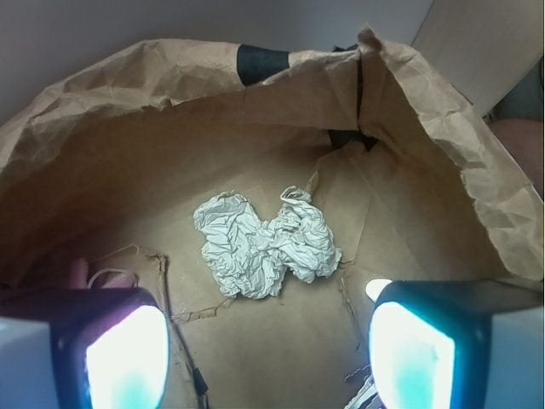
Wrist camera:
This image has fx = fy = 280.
Q1. how far between the surface at column 337, row 14 and the surface at column 220, row 58
(1) 18.4 cm
(2) 37.2 cm
(3) 4.5 cm
(4) 9.1 cm
A1. 4

Q2. How far does the surface at column 59, row 122 lie from the point of view of this shot?
(1) 10.1 cm
(2) 14.5 cm
A2. 1

Q3. Let me know the depth of the surface at column 97, row 119.
(1) 11.1 cm
(2) 6.0 cm
(3) 20.4 cm
A3. 1

Q4. From where this photo was taken, how far away is the surface at column 337, row 14?
(1) 14.8 cm
(2) 44.5 cm
(3) 21.4 cm
(4) 30.9 cm
A4. 1

Q5. How far away from the viewer does the surface at column 504, row 169 sit?
(1) 4.1 cm
(2) 8.4 cm
A5. 2

Q6. At what distance from the camera does the surface at column 220, row 58 appear?
(1) 4.9 cm
(2) 10.1 cm
A6. 2

